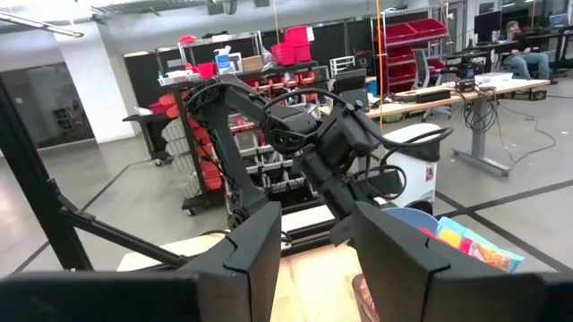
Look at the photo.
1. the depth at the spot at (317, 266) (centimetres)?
Its depth is about 63.4 centimetres.
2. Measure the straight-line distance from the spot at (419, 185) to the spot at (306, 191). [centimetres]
Estimated: 85.1 centimetres.
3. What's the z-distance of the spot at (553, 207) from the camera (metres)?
Around 2.013 metres.
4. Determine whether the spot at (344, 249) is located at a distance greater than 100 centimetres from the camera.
no
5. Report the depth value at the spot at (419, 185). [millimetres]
Approximately 2121 millimetres.
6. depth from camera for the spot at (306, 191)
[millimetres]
It's roughly 2350 millimetres from the lens.
